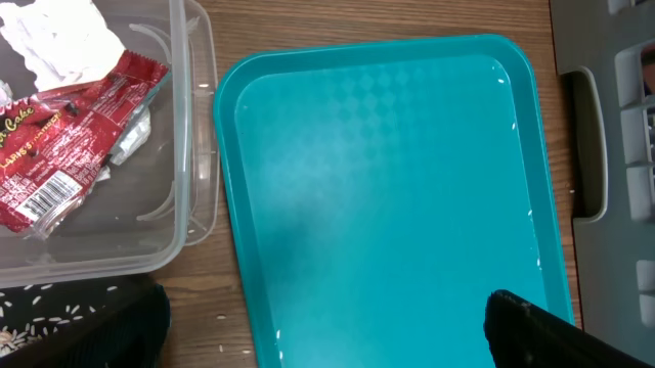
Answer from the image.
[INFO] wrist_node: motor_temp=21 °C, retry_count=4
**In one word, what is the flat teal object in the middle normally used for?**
Carrying

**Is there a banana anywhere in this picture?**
No, there's no banana.

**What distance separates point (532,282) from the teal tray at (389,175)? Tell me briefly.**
Straight line: 7.4 inches.

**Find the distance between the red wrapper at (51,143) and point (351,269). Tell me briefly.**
About 9.0 inches.

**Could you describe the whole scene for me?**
A teal tray lies on a brown wood-grain surface, with dark gripper fingers reaching in from the bottom corners. To its left is a clear plastic container holding a red snack wrapper and some crumpled white material. Part of a grey plastic container with openings in it shows on the right.

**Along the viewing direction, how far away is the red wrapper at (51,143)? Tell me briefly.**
I'd say 7.9 inches.

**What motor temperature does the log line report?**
The log line reports a motor temperature of 21 °C.

